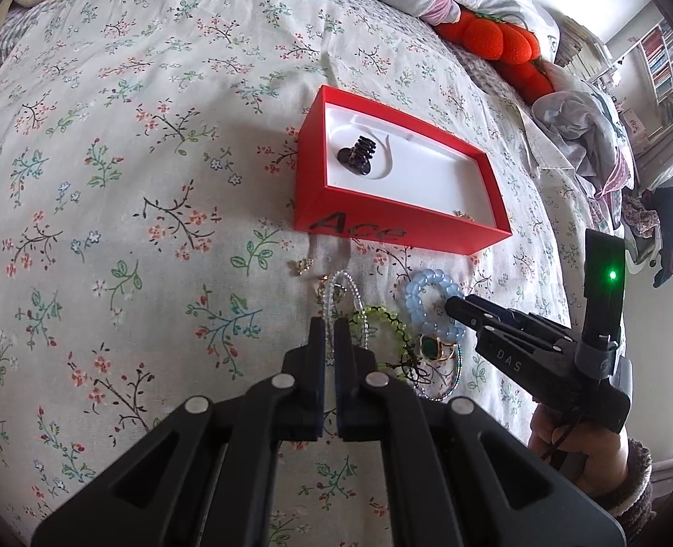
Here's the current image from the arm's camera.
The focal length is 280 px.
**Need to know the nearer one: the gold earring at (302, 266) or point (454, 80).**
the gold earring at (302, 266)

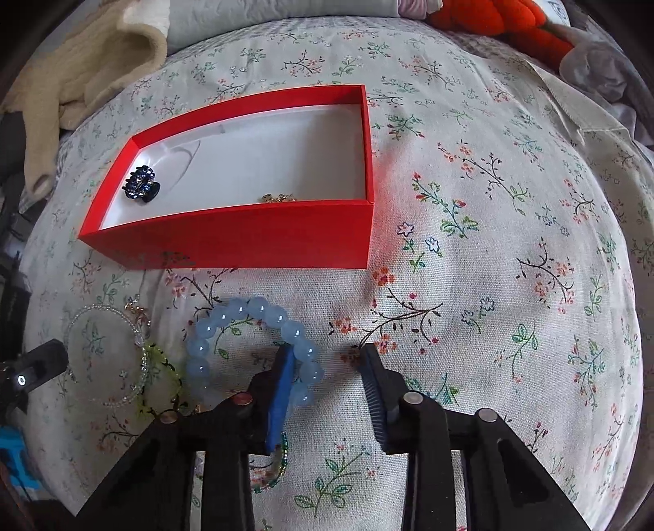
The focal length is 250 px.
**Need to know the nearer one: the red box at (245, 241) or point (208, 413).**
point (208, 413)

